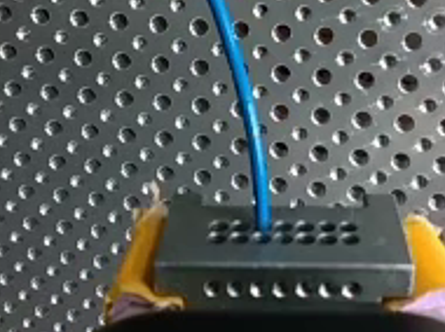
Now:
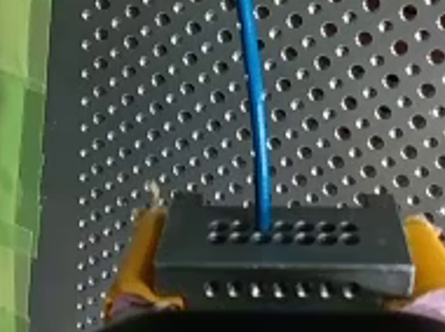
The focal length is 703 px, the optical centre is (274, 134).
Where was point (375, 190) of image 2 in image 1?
hidden
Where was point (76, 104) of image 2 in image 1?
out of view
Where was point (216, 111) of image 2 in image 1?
[64, 210]
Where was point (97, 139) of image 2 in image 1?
out of view
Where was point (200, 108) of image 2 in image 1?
[46, 211]
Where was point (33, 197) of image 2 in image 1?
out of view
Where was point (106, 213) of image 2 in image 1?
out of view
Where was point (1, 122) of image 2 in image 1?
out of view
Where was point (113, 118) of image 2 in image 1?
out of view
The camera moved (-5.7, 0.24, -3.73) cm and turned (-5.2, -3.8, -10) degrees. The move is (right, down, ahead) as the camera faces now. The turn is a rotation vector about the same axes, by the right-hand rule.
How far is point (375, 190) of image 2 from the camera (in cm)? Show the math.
In image 1: hidden, so can't triangulate
Estimated depth ~ 42.6 cm
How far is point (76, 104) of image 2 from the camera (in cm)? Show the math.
In image 1: out of view, so can't triangulate
Estimated depth ~ 46.8 cm
